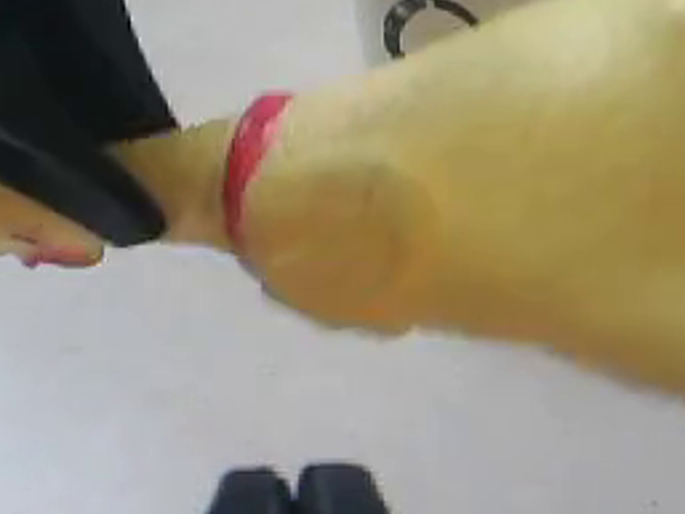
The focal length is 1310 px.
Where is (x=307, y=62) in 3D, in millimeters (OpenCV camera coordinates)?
(-19, -106, 708)

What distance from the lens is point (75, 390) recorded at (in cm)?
54.0

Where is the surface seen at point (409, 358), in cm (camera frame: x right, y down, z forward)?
(2.7, 4.1, 53.5)

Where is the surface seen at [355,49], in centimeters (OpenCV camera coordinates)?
(0.7, -11.3, 71.2)

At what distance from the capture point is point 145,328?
563mm

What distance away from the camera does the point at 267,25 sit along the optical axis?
0.741 m

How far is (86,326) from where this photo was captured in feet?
1.865

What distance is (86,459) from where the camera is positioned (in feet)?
1.679

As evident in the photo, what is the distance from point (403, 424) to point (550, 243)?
0.263m

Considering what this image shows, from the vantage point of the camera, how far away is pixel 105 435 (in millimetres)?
520

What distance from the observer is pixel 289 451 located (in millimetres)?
505

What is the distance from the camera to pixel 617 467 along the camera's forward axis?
19.11 inches

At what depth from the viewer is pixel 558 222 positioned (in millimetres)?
254
